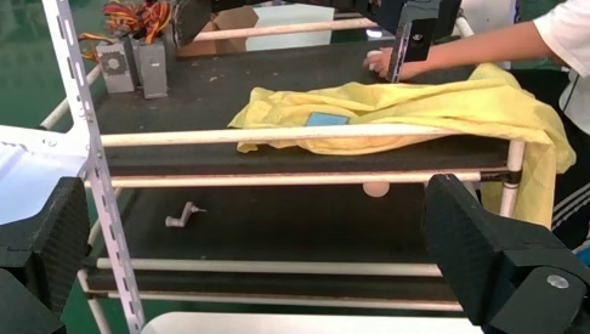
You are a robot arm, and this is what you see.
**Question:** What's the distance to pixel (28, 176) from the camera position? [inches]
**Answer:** About 23.3 inches.

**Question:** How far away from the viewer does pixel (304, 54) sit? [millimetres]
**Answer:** About 1685 millimetres.

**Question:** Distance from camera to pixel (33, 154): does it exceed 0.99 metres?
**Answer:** No.

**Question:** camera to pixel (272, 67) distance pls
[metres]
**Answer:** About 1.603 metres.

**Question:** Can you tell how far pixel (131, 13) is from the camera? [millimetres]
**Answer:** About 1507 millimetres.

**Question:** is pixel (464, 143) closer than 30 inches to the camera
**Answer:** No.

